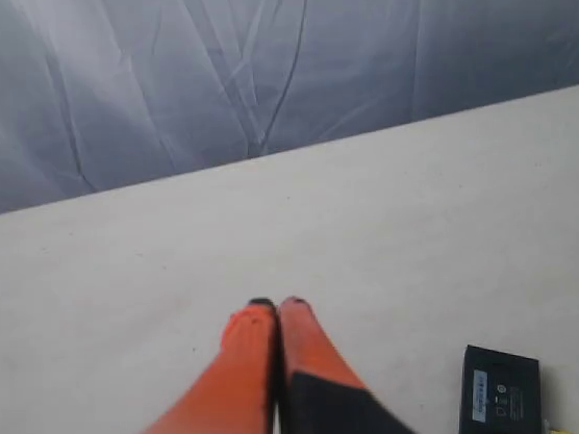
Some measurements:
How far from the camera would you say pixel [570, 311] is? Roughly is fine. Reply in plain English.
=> From the look of it, pixel [570, 311] is 0.47 meters from the camera.
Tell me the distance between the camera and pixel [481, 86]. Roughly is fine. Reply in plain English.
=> From where the picture was taken, pixel [481, 86] is about 0.82 meters away.
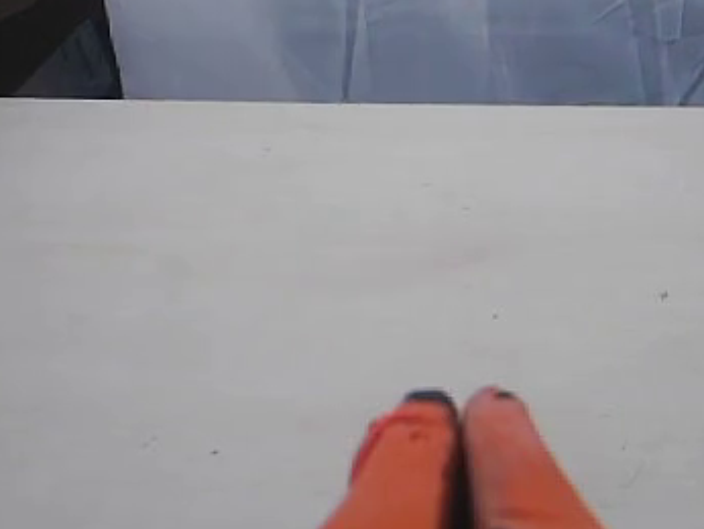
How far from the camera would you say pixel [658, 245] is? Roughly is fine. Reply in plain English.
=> From the look of it, pixel [658, 245] is 0.52 meters from the camera.
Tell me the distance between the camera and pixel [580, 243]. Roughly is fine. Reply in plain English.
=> From where the picture was taken, pixel [580, 243] is about 0.52 meters away.
